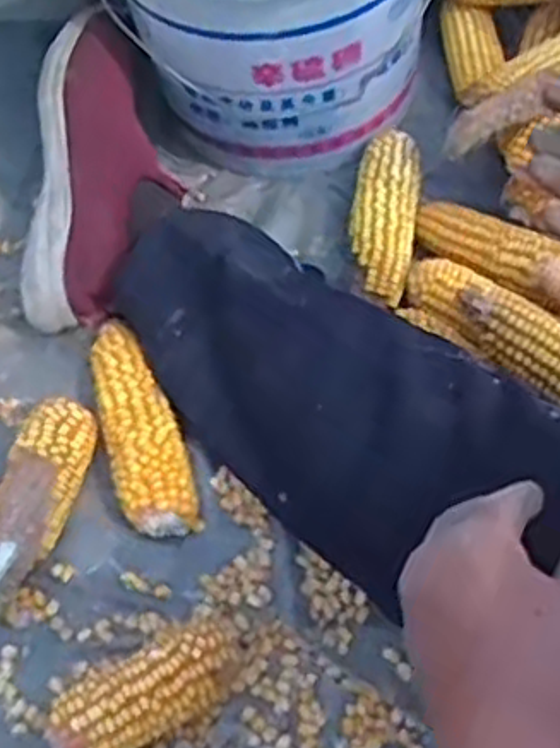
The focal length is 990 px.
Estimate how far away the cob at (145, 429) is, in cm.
68.5
